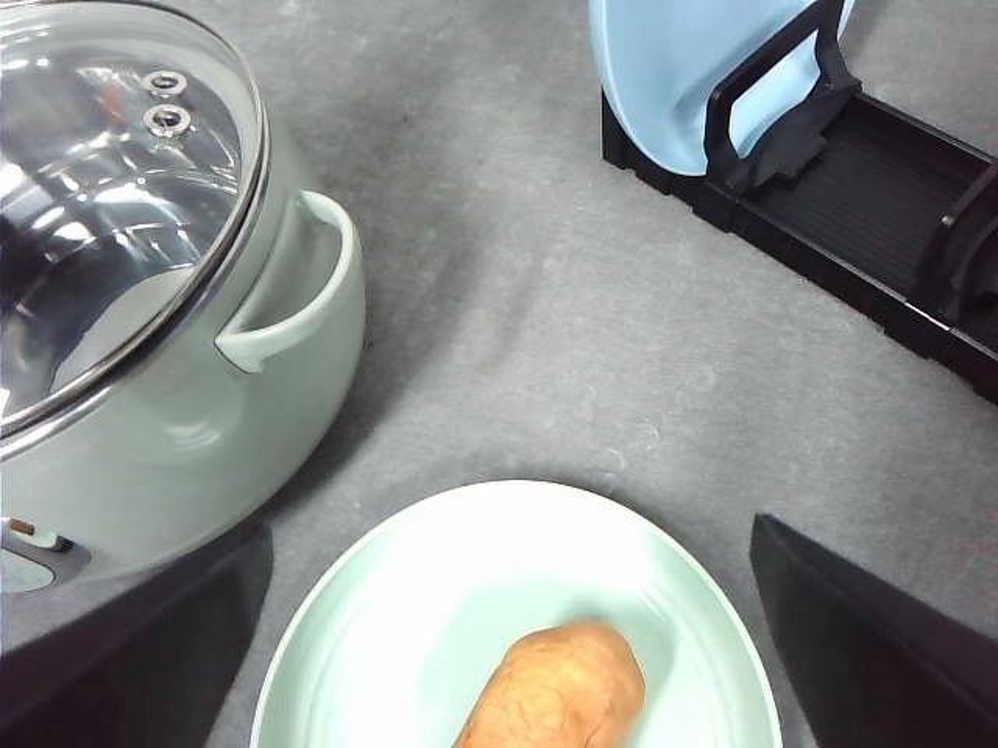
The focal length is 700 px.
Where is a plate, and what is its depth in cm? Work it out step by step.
Position in the image: (390, 650)
Edges: (295, 614), (736, 614)
Apparent span = 736 - 295 = 441 px
Actual span ≈ 17.9 cm
Depth = focal length * actual span / apparent span = 700 * 17.9 / 441 = 28.4 cm
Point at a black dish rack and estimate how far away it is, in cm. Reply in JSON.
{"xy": [864, 198], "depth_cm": 38.5}
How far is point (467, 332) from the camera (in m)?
0.38
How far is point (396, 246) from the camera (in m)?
0.42
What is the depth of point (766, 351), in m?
0.36
